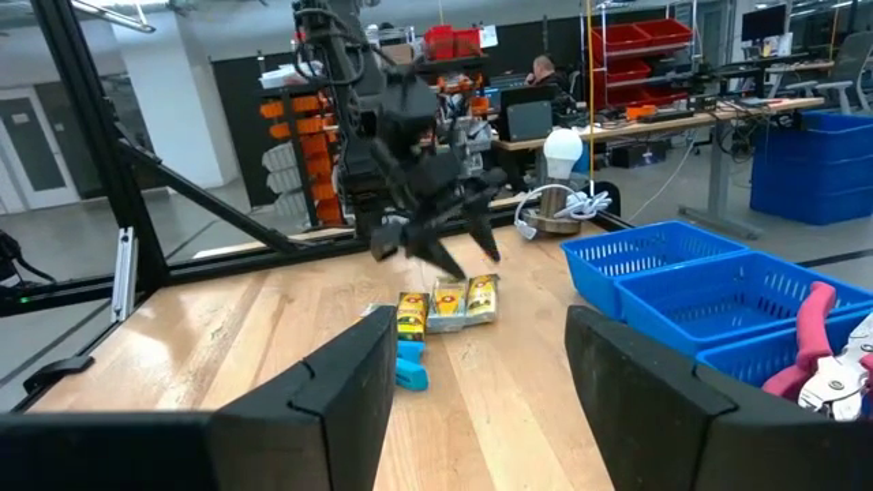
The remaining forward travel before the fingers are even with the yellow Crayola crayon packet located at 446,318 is 304 mm.
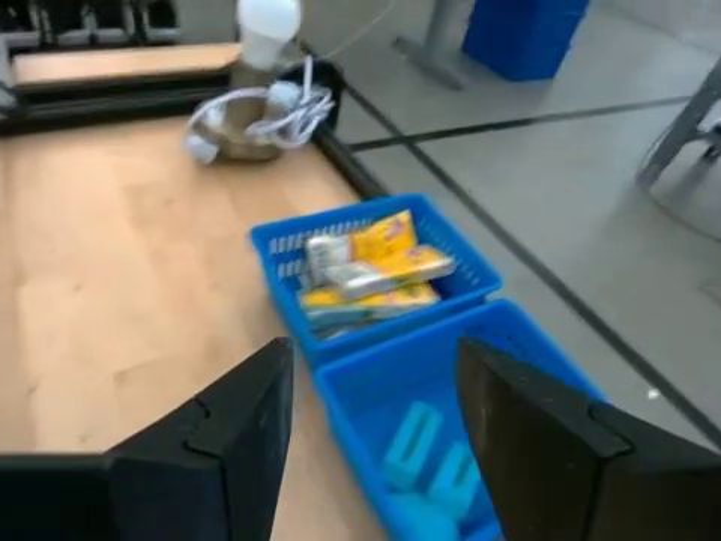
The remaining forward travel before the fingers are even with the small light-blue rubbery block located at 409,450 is 139 mm.
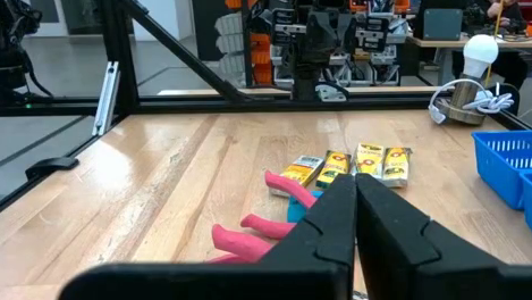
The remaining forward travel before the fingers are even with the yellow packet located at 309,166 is 348 mm.
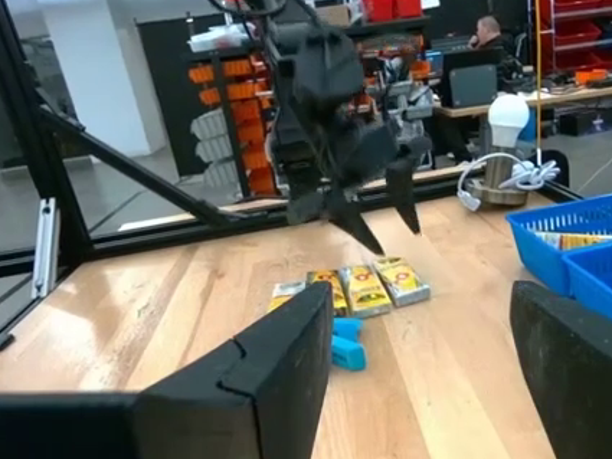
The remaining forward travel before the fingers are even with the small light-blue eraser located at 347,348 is 225 mm.
